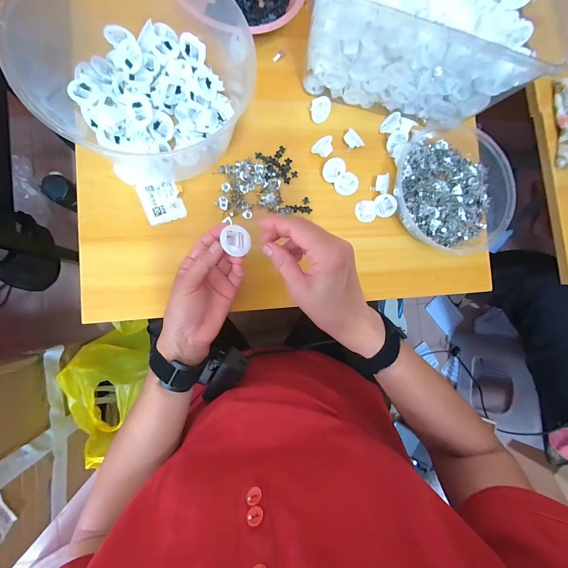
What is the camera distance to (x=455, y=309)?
968 mm

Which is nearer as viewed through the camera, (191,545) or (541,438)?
(191,545)

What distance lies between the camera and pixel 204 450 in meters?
0.27

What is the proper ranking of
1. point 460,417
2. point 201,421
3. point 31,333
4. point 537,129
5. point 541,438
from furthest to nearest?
1. point 31,333
2. point 541,438
3. point 537,129
4. point 201,421
5. point 460,417

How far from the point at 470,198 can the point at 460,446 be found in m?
0.35

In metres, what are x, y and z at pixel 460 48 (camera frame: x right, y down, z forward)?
(0.193, -0.257, 0.288)

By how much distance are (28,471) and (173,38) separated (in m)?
0.75

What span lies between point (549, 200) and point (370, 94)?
1.225 ft

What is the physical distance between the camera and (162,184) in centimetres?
35.2

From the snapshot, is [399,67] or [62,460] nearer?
[399,67]

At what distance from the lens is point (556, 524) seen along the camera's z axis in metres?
0.19

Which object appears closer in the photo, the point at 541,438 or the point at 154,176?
the point at 154,176

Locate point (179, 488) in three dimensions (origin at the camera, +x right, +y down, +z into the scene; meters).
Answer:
(-0.094, 0.184, 0.238)

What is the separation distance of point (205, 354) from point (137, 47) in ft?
1.23

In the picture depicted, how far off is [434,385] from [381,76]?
15.13 inches

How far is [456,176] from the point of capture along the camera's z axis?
417 mm

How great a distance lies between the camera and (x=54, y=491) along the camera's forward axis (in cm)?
54.0

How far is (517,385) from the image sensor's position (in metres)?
0.70

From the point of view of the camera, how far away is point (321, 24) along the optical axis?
293mm

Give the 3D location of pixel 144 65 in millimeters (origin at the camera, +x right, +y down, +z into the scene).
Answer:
(-171, -268, 323)

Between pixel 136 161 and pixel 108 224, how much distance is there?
0.286 feet

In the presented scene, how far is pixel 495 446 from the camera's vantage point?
10.40 inches

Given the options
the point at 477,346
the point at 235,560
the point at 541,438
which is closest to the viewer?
the point at 235,560
